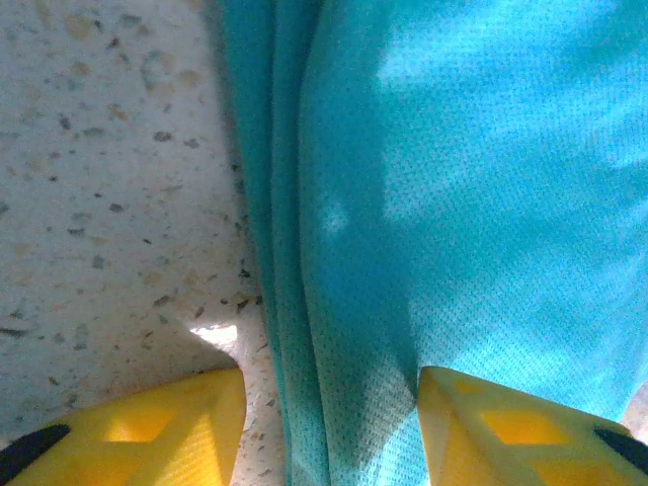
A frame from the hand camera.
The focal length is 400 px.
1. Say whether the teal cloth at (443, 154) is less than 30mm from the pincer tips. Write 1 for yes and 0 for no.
0
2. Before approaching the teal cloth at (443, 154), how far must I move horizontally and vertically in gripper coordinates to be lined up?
right: 24mm, then up: 51mm
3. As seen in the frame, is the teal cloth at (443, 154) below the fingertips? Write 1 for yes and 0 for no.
0
